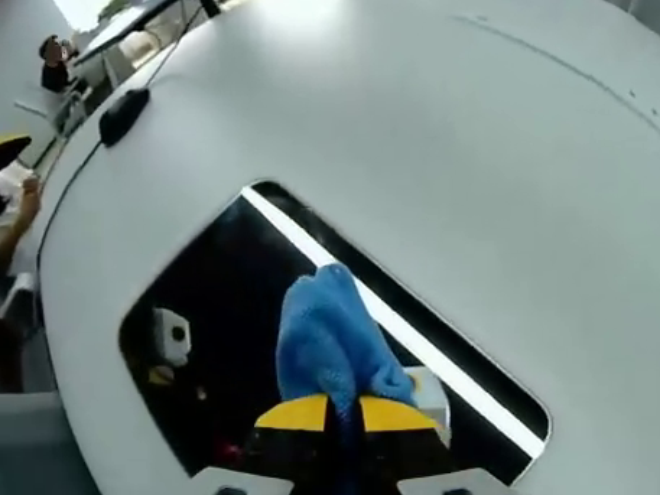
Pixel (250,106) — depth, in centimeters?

25.1 cm

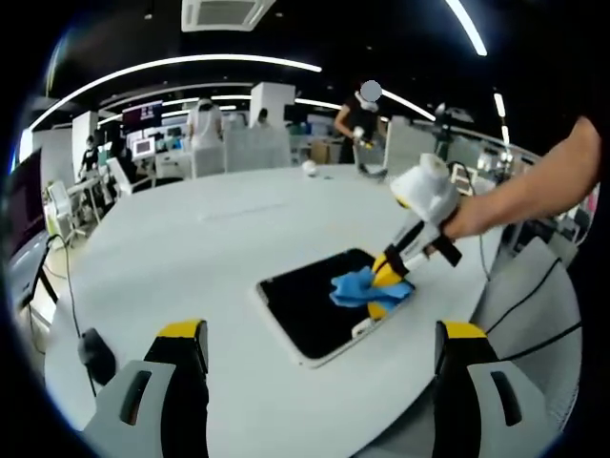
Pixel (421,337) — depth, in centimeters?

22.8 cm

